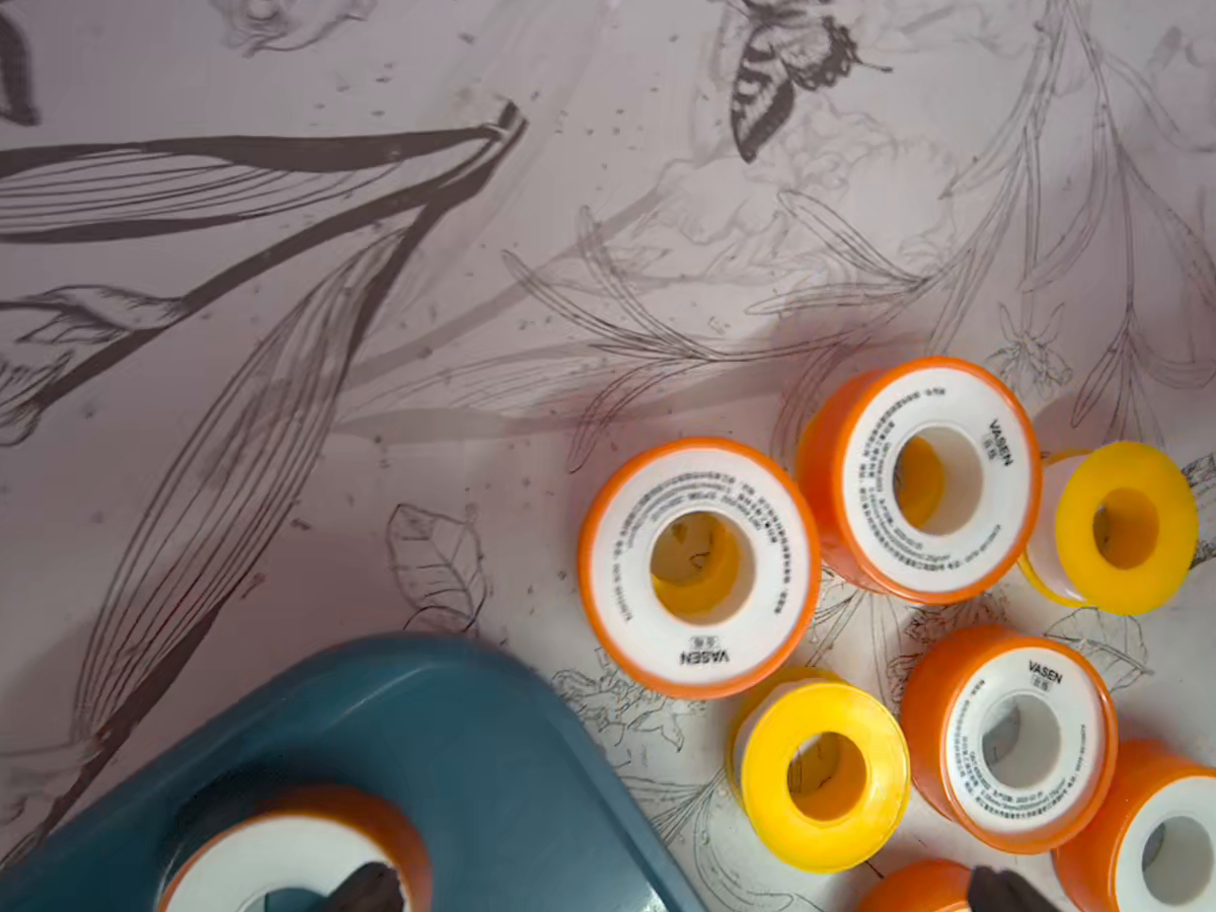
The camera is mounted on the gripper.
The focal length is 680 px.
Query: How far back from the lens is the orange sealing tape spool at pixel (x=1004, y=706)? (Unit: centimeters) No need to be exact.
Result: Roughly 24 centimeters from the viewpoint.
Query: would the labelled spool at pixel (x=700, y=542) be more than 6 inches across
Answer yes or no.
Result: no
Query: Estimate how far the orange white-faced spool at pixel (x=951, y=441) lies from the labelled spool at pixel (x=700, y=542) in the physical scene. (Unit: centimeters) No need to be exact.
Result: Somewhere around 9 centimeters.
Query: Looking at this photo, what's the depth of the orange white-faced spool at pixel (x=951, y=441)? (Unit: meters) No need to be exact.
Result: I'd estimate 0.22 meters.
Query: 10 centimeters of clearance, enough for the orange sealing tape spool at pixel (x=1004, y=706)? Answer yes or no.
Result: yes
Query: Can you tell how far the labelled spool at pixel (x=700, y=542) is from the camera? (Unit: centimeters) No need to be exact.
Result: It's roughly 22 centimeters from the lens.
